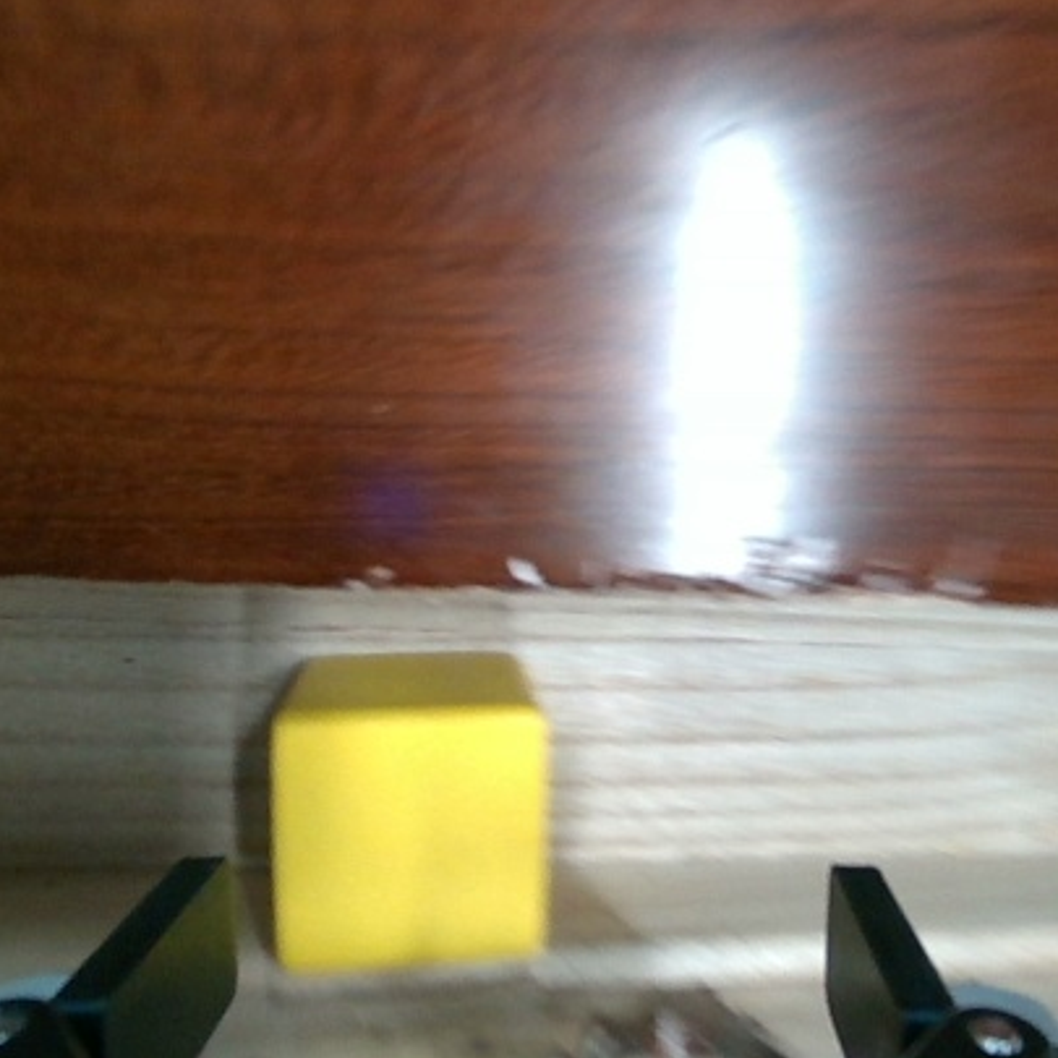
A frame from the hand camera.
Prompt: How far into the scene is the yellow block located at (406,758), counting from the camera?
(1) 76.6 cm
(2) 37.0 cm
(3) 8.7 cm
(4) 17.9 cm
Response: (4) 17.9 cm

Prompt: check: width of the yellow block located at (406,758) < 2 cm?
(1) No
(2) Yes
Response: (1) No

